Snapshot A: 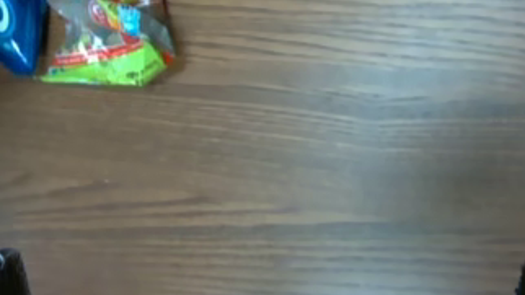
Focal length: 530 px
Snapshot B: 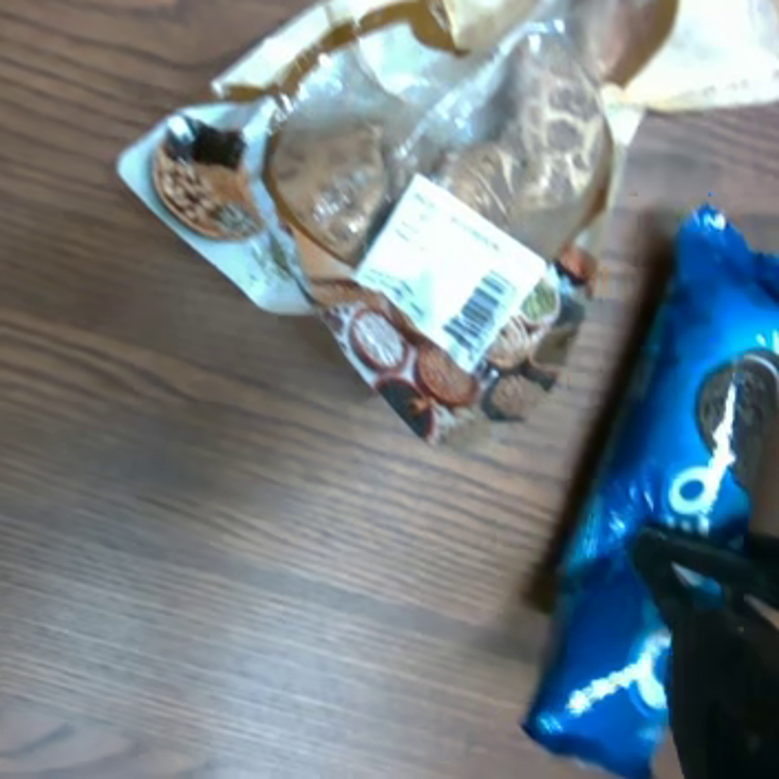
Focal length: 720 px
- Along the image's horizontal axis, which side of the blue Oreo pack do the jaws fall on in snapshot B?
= left
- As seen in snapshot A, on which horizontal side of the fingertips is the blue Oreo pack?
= left
